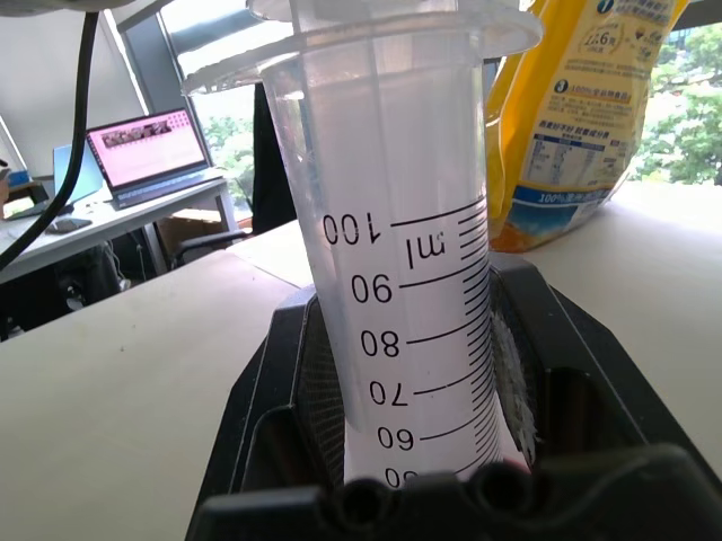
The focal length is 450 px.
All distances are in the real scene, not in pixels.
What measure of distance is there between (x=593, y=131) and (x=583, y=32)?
0.238 ft

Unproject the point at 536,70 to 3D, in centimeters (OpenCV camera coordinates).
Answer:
(13.2, -14.6, 32.1)

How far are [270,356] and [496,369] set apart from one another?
1.74 inches

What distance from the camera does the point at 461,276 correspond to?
7.6 centimetres

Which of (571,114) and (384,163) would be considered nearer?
(384,163)

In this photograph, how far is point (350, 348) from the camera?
0.081 m

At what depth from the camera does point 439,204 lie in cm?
7.1

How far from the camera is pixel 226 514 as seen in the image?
57 millimetres

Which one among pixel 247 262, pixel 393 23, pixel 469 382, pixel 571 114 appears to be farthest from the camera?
pixel 247 262

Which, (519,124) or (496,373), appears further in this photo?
(519,124)

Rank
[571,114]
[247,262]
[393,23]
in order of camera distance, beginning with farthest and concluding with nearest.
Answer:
[247,262], [571,114], [393,23]

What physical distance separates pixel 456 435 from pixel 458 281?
0.106 feet

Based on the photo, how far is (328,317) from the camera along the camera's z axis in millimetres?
82

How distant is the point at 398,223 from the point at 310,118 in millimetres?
22

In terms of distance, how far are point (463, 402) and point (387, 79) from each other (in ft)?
0.194

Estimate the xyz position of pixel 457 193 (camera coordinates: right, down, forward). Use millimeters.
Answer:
(17, -13, 72)

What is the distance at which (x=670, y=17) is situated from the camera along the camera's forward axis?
303 millimetres

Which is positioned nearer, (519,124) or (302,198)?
(302,198)

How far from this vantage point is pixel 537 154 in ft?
1.166

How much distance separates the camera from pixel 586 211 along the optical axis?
39.5 cm

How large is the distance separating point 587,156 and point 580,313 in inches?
13.12

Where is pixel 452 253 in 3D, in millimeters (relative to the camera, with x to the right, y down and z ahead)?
(16, -3, 73)

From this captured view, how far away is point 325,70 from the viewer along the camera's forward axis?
6.6cm
